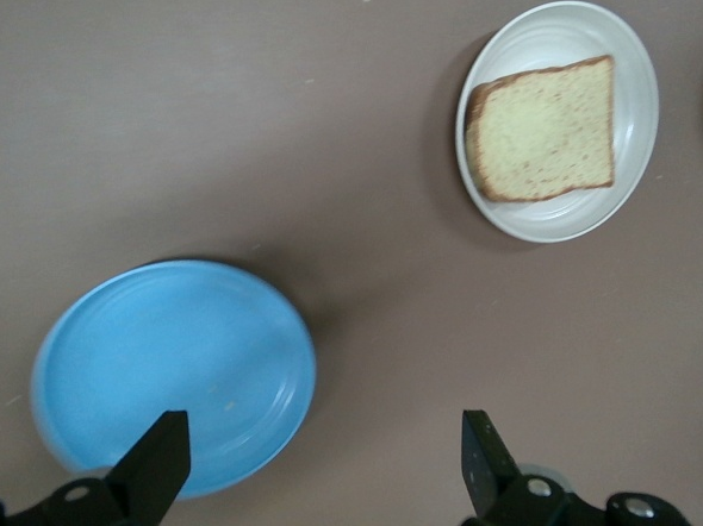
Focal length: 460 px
Input: what's the side-to-side gap from the fingers to the slice
Roughly is fine.
Output: 164 mm to the right
Input: what's the side-to-side gap from the fingers to the plate near x=562, y=32
Roughly is fine.
Output: 183 mm to the right
Input: In the end effector's frame, what's the up/down move from the current aim to the slice? Roughly is fine.
Output: 144 mm up
Input: What is the projected distance from the fingertips to the plate near x=562, y=32 along the approach direction? Roughly is fine.
Output: about 241 mm
